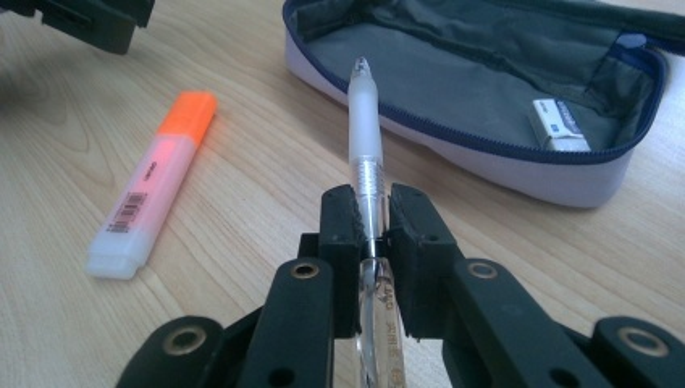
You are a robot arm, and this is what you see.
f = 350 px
Would a 4 cm slot accommodate the orange-capped highlighter widthwise?
a: No b: Yes
b: Yes
Report the depth value at the open pencil case.
a: 47 cm b: 24 cm
b: 24 cm
What distance is the small white eraser from the camera at?
a: 10 cm b: 19 cm
b: 19 cm
